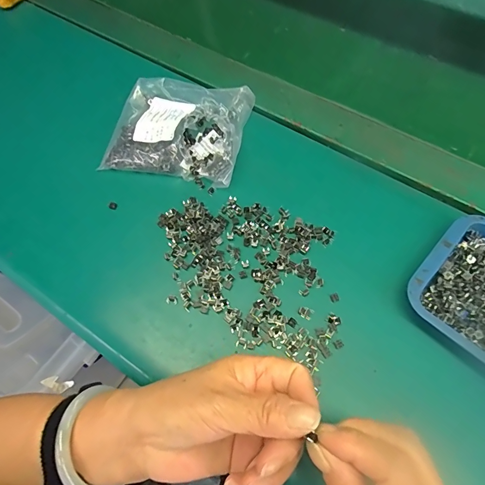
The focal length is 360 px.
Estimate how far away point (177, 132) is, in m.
0.372
